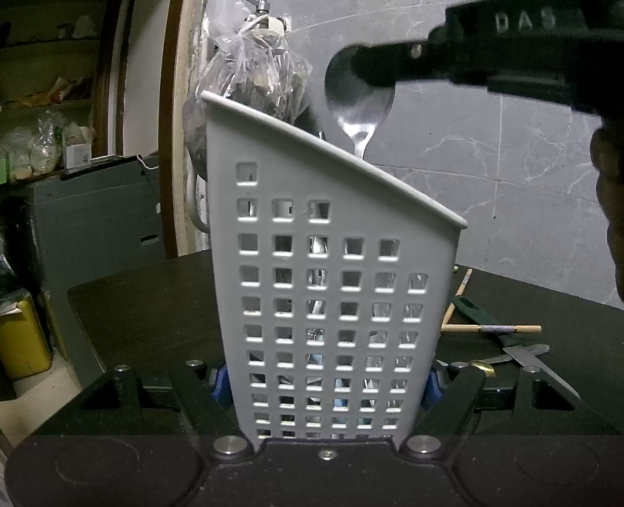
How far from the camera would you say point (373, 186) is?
8.5cm

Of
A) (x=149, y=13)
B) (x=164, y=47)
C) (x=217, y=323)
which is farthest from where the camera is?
(x=149, y=13)

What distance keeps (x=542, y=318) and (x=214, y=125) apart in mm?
393

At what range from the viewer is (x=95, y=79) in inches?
52.94

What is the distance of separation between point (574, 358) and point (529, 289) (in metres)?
0.18

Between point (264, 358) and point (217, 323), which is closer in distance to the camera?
point (264, 358)

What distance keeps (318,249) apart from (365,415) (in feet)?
0.21

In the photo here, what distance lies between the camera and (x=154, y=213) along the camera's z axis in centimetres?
106.0

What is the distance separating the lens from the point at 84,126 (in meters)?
1.38

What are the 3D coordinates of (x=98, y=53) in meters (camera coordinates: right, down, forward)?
(-1.199, -1.130, 1.299)

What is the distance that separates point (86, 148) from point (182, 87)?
1.14m

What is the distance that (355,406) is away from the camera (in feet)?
0.35

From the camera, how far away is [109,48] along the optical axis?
130.4 centimetres

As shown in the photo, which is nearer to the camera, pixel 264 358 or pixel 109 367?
pixel 264 358

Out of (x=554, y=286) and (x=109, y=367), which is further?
(x=554, y=286)

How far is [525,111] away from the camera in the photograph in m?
0.37

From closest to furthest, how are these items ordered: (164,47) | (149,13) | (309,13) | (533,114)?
1. (533,114)
2. (309,13)
3. (164,47)
4. (149,13)

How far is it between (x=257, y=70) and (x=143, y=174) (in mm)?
712

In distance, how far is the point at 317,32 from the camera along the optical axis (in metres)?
0.57

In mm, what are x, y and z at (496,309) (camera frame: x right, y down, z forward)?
(216, 64, 342)

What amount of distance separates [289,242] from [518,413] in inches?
3.02

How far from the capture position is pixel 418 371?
101 millimetres

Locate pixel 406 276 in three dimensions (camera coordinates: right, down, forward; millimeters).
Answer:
(27, 7, 92)
